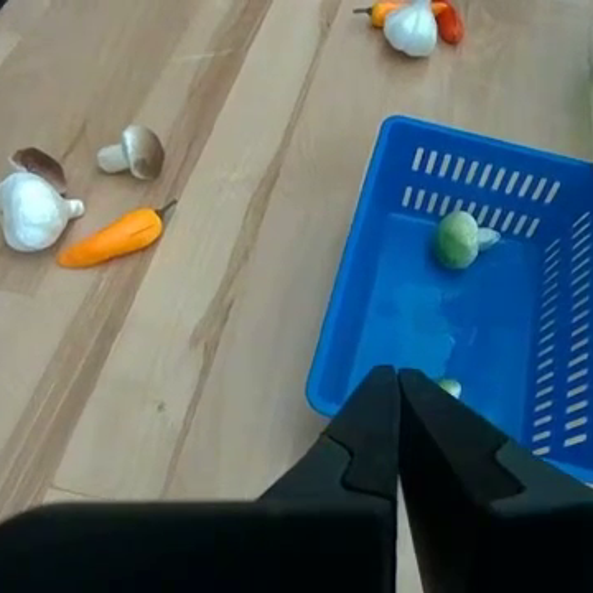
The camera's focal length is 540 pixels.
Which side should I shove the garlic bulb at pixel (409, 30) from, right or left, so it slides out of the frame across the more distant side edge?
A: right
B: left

A

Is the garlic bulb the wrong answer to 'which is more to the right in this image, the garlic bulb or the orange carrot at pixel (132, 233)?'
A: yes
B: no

B

